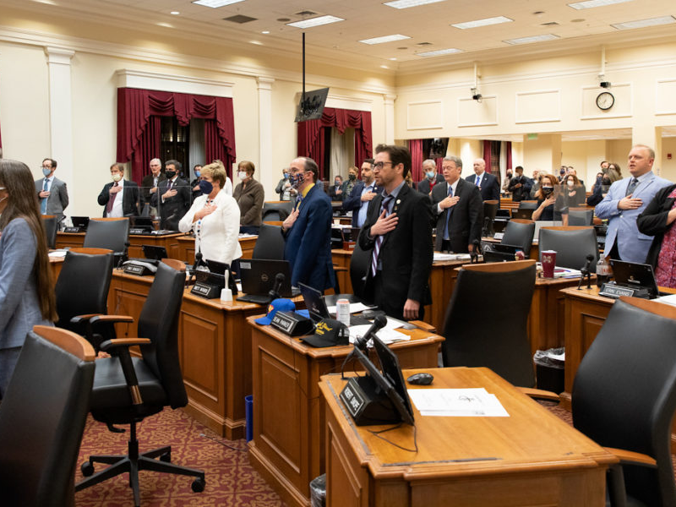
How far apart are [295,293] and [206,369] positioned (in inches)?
28.4

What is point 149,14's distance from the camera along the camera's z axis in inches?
409

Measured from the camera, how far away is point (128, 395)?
3005 mm

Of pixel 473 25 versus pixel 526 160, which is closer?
pixel 473 25

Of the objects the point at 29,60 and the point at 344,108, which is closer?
the point at 29,60

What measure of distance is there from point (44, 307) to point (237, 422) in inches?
57.4

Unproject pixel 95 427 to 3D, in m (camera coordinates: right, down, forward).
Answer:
(-1.52, 1.09, 4.07)

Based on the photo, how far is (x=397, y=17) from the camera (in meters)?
10.8

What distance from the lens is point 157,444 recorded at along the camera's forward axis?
3817mm

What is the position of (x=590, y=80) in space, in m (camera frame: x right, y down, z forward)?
(4.86, -3.33, 12.78)

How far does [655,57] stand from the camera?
12030mm

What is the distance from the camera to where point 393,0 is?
987cm

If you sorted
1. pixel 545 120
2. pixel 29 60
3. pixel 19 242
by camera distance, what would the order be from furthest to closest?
1. pixel 545 120
2. pixel 29 60
3. pixel 19 242

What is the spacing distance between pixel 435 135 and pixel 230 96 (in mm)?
5180

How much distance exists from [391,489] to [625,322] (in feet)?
3.77

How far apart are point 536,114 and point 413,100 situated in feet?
9.77

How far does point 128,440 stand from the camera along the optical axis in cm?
388

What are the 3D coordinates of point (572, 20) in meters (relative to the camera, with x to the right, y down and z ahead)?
(3.97, -3.95, 11.21)

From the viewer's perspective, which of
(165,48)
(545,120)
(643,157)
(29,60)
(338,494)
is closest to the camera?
(338,494)

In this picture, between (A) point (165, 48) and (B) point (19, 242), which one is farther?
(A) point (165, 48)

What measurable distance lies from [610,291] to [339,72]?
11078 mm

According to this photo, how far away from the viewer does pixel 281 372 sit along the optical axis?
3010 mm

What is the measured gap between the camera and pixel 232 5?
10.1m
